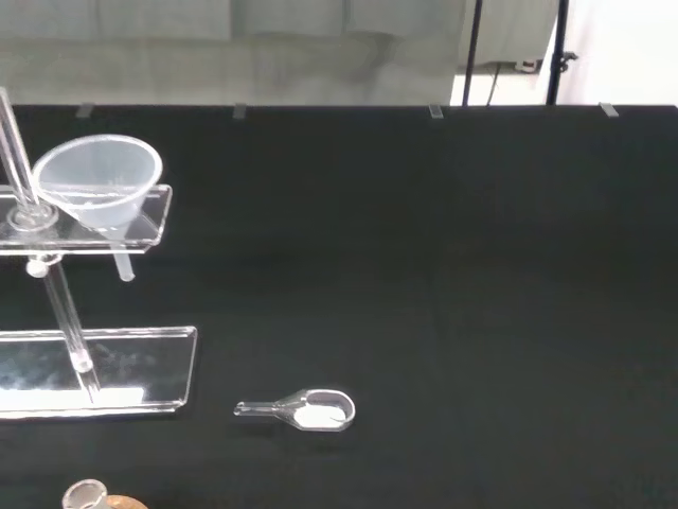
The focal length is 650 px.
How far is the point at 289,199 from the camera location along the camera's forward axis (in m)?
0.84

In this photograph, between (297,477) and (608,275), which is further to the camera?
(608,275)

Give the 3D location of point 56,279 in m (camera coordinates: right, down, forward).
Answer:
(-0.233, 0.020, 0.533)

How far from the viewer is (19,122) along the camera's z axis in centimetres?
95.9

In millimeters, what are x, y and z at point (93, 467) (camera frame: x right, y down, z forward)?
(-204, 174, 537)

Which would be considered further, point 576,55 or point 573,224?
point 576,55

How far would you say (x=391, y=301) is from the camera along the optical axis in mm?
697

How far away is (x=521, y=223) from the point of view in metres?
0.81

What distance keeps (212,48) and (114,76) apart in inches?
9.26

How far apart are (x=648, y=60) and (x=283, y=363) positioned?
1.08m

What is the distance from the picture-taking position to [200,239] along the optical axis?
2.519ft

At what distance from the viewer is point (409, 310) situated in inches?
27.10

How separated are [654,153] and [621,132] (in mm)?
66

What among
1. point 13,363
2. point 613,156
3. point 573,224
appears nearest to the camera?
point 13,363

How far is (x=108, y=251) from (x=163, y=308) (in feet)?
0.69

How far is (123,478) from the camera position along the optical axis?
0.53 m

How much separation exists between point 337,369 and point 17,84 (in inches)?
48.39

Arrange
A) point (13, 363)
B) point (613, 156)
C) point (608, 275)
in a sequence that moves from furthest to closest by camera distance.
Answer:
point (613, 156) > point (608, 275) > point (13, 363)

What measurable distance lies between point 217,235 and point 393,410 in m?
0.32

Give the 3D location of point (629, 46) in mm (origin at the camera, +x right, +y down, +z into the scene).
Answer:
(591, -431, 1342)

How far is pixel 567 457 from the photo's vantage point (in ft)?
1.83

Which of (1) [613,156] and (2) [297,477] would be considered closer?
(2) [297,477]

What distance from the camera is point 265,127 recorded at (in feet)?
3.20
